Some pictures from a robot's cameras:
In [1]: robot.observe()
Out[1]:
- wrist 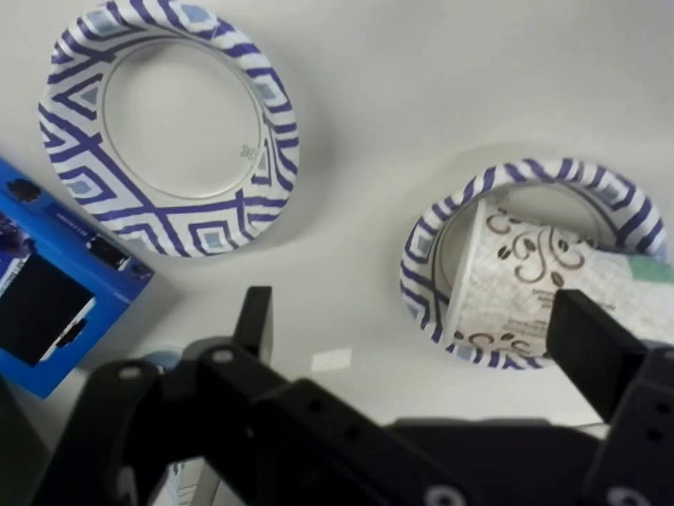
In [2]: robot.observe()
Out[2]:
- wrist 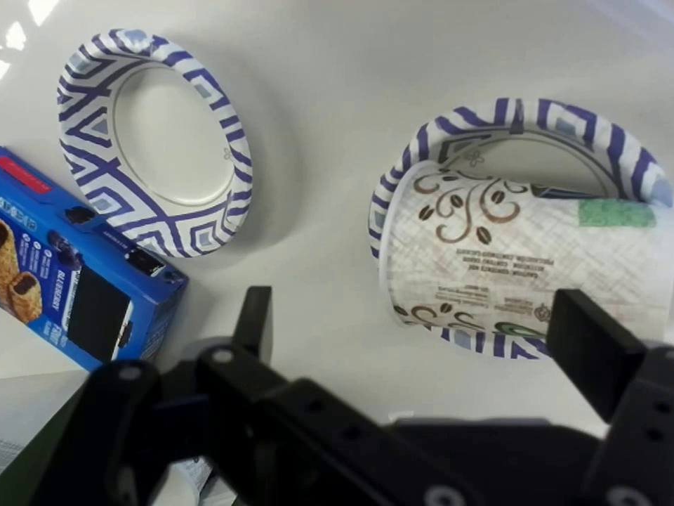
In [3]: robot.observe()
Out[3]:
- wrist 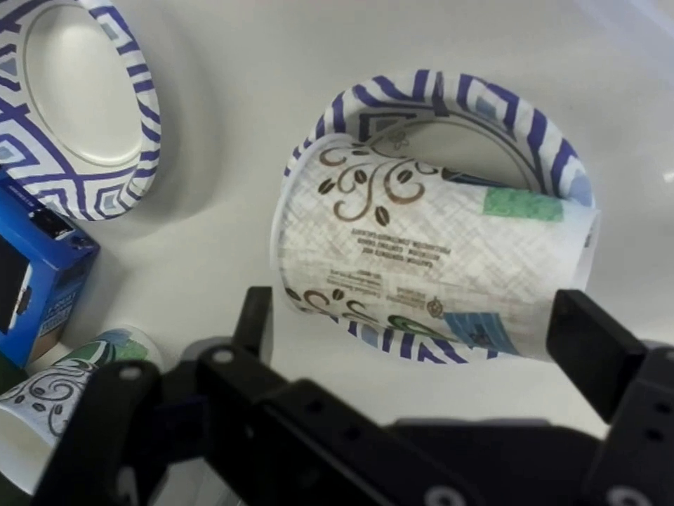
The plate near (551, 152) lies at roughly 209 millimeters from the camera.
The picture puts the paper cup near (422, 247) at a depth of 187 millimeters.
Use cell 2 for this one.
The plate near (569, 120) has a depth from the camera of 232 millimeters.
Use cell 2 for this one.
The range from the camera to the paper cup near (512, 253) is 214 millimeters.
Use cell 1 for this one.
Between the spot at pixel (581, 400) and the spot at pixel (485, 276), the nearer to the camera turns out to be the spot at pixel (485, 276).
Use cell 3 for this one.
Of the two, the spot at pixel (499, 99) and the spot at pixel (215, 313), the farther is the spot at pixel (215, 313).
